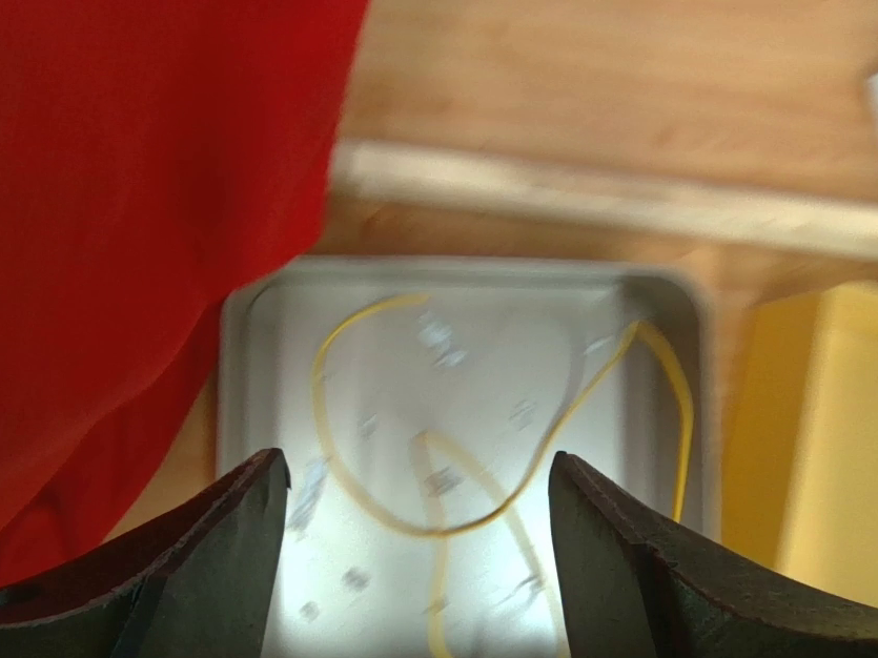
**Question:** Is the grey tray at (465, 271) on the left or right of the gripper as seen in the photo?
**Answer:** right

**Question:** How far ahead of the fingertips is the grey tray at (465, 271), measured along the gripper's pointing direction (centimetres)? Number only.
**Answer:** 12.4

